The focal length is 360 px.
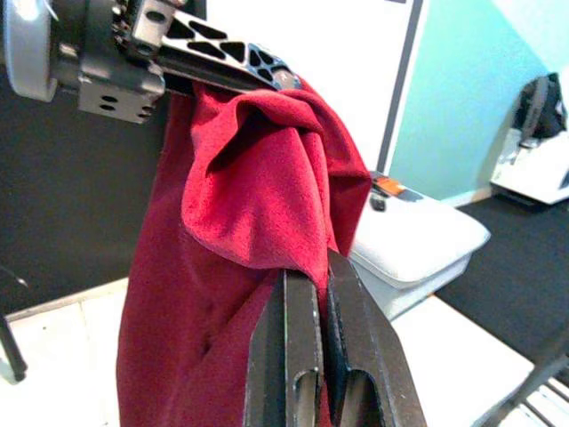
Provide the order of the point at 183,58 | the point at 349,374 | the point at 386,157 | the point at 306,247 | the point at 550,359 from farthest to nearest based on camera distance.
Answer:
the point at 386,157 > the point at 550,359 > the point at 183,58 > the point at 306,247 > the point at 349,374

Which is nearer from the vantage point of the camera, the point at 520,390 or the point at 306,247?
the point at 306,247

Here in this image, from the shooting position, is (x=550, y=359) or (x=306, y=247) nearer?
(x=306, y=247)

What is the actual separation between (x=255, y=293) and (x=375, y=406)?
0.164 ft

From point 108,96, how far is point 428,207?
1193mm

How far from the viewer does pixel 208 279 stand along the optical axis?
0.395 ft

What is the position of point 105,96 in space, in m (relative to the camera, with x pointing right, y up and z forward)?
(-0.072, 0.045, 0.145)

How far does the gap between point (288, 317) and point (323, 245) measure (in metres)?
0.020

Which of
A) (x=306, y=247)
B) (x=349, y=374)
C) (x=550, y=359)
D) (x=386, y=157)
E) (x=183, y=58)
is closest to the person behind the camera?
(x=349, y=374)

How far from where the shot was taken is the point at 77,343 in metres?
1.006

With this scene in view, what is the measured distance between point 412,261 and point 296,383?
971mm

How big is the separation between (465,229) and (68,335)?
1222 mm

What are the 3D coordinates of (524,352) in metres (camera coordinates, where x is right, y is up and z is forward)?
(0.748, -0.448, 1.107)

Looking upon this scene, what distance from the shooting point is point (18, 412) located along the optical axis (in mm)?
867

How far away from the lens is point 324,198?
102mm

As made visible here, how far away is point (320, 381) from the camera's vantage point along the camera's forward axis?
6.3cm

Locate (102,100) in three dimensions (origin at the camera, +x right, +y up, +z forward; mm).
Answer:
(-75, 45, 148)

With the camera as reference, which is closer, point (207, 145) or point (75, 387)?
point (207, 145)

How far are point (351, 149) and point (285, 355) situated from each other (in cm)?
9.4

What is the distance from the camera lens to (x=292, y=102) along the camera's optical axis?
0.118 metres

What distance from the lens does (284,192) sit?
0.098 metres

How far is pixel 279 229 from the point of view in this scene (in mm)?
91

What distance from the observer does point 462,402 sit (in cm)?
96.3
